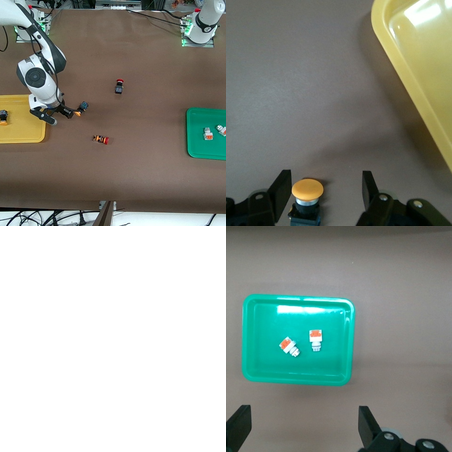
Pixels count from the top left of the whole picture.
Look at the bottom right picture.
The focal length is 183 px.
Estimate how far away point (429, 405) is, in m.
0.579
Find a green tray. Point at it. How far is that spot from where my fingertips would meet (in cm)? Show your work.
Where the fingertips would meet: at (305, 410), depth ≈ 16.4 cm
Green tray: at (263, 357), depth ≈ 57.9 cm
Ahead = object depth - fingertip depth = 57.9 - 16.4 = 41.5 cm
Right of the fingertips ≈ -15.9 cm
Down from the fingertips ≈ -0.8 cm
Total distance = sqrt(ahead^2 + right^2 + down^2) = sqrt(41.5^2 + (-15.9)^2 + (-0.8)^2) = 44.4 cm
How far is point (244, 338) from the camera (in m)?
0.547
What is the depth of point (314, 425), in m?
0.590
